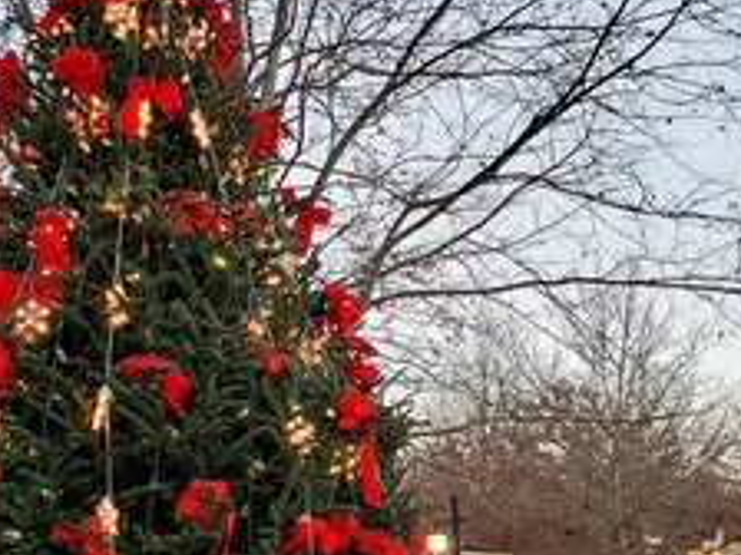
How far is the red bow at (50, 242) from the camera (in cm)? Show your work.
Edge pixels: (50, 209), (50, 274)
Actual span ≈ 20.5 cm
Span in the image = 274 - 209 = 65 px
Focal length ≈ 1470 px
Depth = focal length × actual span / span in the image = 1470 × 20.5 / 65 = 463.6 cm
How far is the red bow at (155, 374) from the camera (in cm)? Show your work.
Edge pixels: (121, 360), (187, 410)
Actual span ≈ 25.3 cm
Span in the image = √((187 - 121)² + (410 - 360)²) = 83 px
Depth = focal length × actual span / span in the image = 1470 × 25.3 / 83 = 448.1 cm
